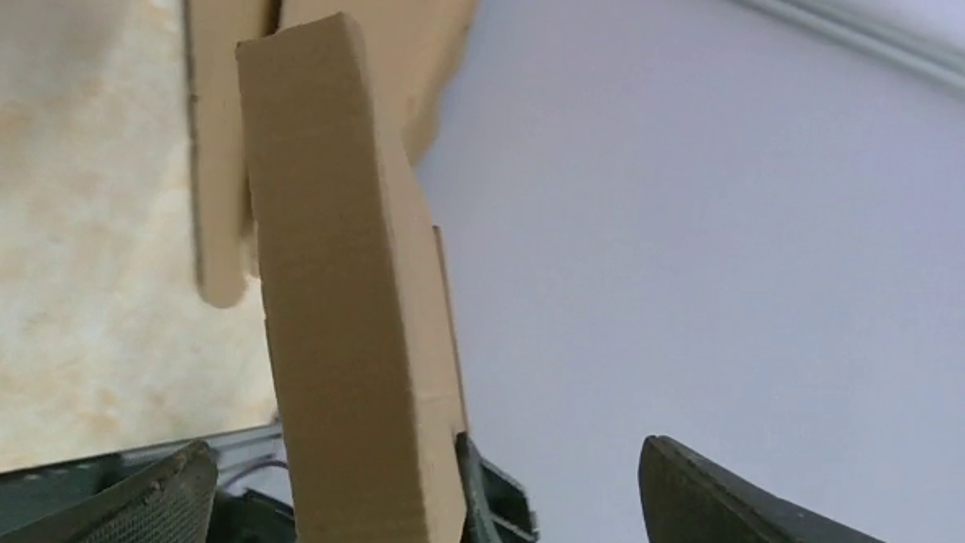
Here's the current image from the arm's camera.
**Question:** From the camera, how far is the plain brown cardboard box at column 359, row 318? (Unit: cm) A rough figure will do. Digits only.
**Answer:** 15

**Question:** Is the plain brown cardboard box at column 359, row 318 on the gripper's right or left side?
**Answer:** left

